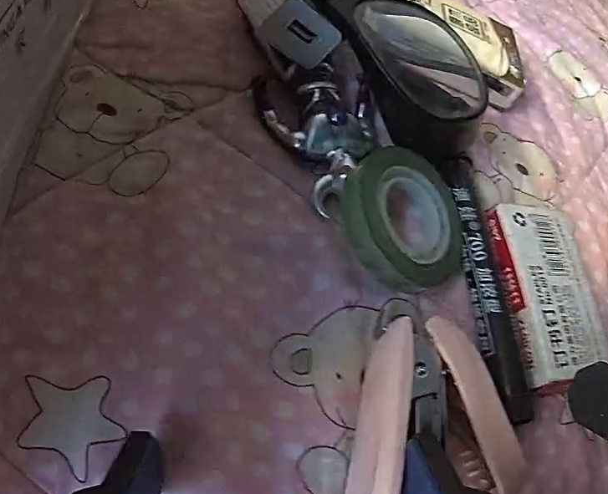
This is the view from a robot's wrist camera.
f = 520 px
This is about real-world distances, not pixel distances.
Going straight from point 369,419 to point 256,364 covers 0.035 m.
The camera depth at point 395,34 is 0.186 m.
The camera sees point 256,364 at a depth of 0.140 m.
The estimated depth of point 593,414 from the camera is 0.123 m.
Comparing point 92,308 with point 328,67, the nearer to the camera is point 92,308.
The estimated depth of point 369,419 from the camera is 0.130 m.
